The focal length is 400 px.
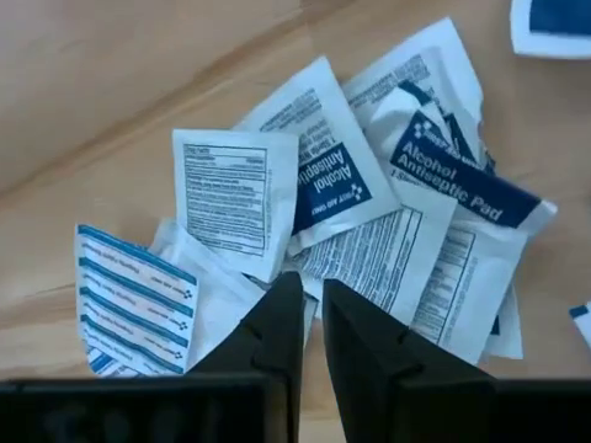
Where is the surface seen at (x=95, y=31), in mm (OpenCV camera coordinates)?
(-74, -70, 143)

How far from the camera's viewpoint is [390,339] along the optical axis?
7.2cm

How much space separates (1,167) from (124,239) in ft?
0.252

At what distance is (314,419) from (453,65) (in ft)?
0.481

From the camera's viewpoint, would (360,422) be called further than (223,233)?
No

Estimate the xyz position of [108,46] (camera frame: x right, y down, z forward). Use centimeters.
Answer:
(-6.9, -6.5, 14.3)

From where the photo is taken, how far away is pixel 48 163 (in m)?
0.174

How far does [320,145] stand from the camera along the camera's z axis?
4.64 inches

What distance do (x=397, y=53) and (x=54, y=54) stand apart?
5.17 inches

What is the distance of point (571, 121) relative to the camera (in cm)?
10.5

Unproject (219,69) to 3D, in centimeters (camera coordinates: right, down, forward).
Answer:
(-2.5, -5.1, 13.2)

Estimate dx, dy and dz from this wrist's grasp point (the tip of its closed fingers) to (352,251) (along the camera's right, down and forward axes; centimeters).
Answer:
(1.3, -1.1, 1.2)

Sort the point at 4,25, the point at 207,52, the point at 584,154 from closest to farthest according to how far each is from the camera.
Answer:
1. the point at 584,154
2. the point at 207,52
3. the point at 4,25

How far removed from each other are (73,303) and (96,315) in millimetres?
35

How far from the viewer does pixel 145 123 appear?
149 millimetres

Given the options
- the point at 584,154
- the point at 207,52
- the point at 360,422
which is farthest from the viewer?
the point at 207,52

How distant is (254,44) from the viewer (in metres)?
0.125

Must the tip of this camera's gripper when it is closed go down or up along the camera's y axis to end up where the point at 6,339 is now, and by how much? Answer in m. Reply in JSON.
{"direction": "down", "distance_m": 0.054}

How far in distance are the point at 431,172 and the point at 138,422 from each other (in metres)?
0.093

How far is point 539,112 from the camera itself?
0.349ft

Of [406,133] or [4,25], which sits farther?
[4,25]

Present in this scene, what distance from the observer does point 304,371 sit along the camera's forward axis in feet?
0.538

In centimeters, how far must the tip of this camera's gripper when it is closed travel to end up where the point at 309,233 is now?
2.4

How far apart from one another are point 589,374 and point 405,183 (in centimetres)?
8.4

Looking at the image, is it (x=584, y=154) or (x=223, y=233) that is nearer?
(x=584, y=154)

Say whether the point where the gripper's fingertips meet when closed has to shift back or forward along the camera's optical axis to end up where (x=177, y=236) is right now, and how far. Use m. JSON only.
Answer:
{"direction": "forward", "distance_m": 0.043}

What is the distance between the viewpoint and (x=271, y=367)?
0.197ft
